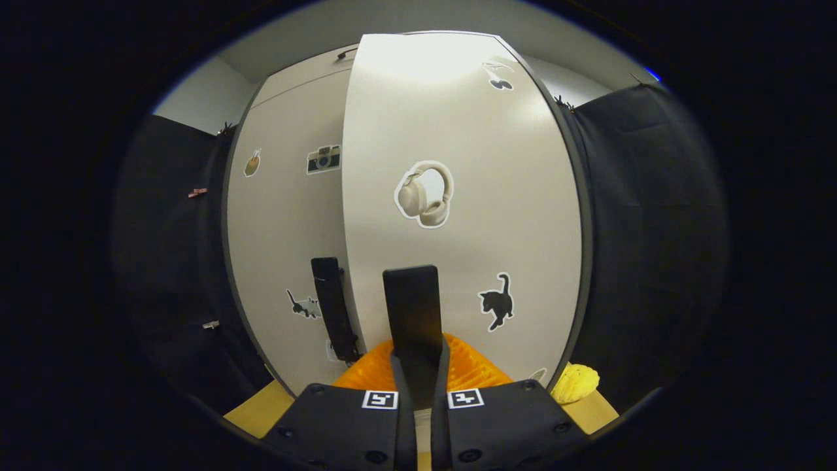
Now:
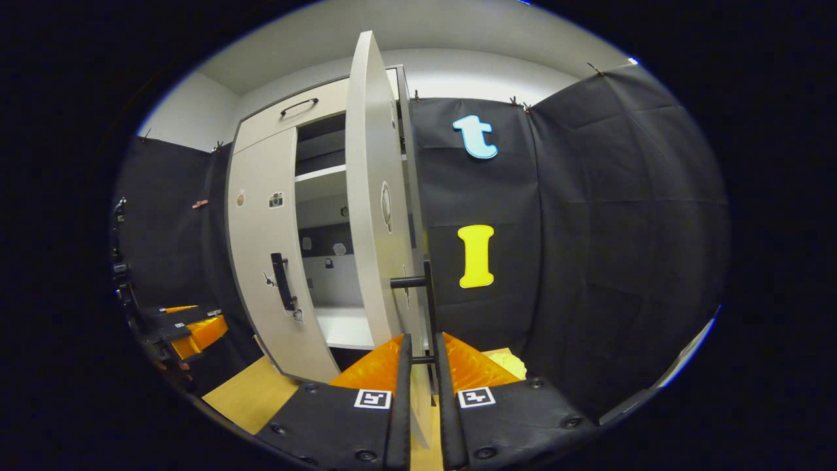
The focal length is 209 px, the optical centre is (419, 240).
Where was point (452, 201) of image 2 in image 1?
hidden
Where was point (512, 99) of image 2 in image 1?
[558, 98]
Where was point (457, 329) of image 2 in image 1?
hidden
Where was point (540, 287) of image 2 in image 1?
[591, 293]
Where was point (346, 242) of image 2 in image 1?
hidden
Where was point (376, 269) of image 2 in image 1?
moved
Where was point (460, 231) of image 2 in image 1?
hidden
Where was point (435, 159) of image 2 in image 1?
hidden
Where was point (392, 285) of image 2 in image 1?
on the gripper
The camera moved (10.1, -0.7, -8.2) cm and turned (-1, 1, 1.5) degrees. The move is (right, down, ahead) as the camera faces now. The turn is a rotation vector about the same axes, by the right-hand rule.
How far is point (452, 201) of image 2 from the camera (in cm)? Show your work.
Same point in image 1: hidden, so can't triangulate
Depth ≈ 44.1 cm
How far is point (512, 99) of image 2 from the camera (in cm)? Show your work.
Same point in image 1: (558, 98)
Lens distortion: too large to triangulate
Depth ≈ 44.6 cm
